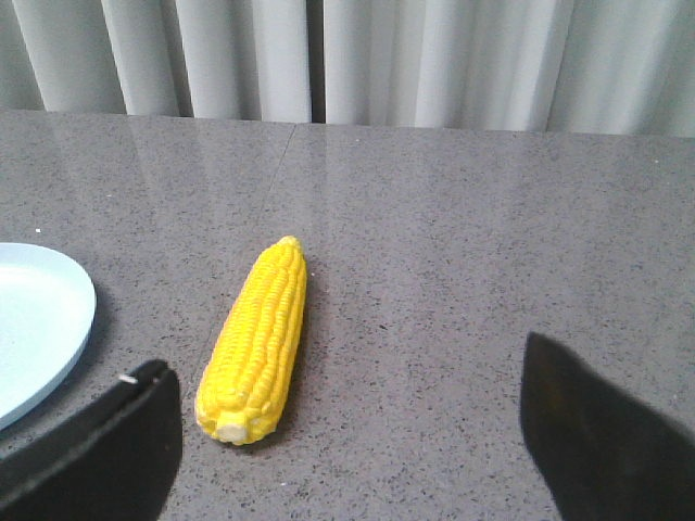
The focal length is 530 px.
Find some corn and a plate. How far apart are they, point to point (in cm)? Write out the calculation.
Corn: pixel (244, 384), depth ~ 28.8 cm
Plate: pixel (47, 290), depth ~ 40.9 cm
Gap in the image plane ~ 17.7 cm
Depth gap = 40.9 - 28.8 = 12.1 cm
Distance = sqrt(gap in the image plane**2 + depth gap**2) = sqrt(17.7**2 + 12.1**2) = 21.4 cm
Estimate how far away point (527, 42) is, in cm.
62.4
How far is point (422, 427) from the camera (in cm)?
32.2
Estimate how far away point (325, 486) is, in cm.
29.1
